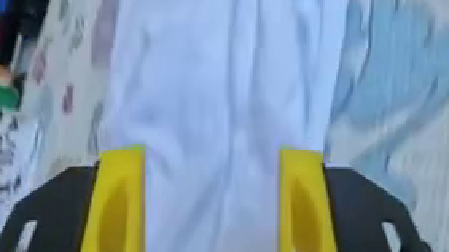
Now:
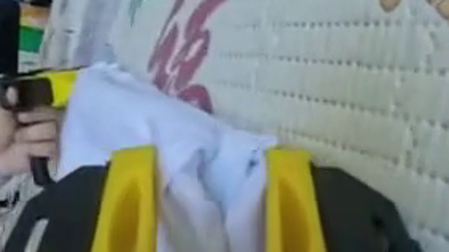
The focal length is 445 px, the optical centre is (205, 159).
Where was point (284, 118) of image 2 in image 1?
out of view
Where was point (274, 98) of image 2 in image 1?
out of view
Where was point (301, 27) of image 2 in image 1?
out of view
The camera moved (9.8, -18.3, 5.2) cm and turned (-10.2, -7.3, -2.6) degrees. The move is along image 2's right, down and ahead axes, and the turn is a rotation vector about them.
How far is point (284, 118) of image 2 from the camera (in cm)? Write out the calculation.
Match in image 1: out of view, so can't triangulate
Depth: about 17.5 cm
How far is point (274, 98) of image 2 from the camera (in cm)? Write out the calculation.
Match in image 1: out of view, so can't triangulate
Depth: about 18.1 cm
